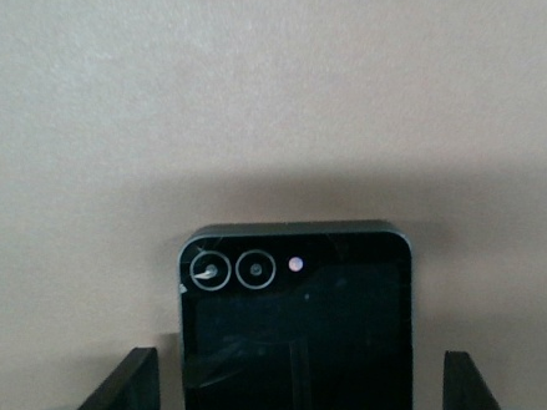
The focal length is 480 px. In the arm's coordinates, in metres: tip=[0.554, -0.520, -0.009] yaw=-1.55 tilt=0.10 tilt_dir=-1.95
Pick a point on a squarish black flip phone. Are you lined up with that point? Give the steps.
Squarish black flip phone: at (295, 354)
Spot straight below the gripper: (302, 361)
Gap right in the image ~ -0.003 m
Gap up in the image ~ 0.014 m
Image right, in the arm's axes = (cos(yaw), sin(yaw)) = (cos(-1.55), sin(-1.55)) = (0.021, -1.000)
Image up, in the arm's axes = (-sin(yaw), cos(yaw)) = (1.000, 0.021)
Move = gap right * image right + gap up * image up = -0.003 * (0.021, -1.000) + 0.014 * (1.000, 0.021) = (0.014, 0.003) m
Goal = tip + move = (0.554, -0.520) + (0.014, 0.003) = (0.568, -0.517) m
Length of the move = sqrt(0.014**2 + 0.003**2) = 0.014 m
Lined up (within 0.02 m)? 0.014 < 0.02, so yes
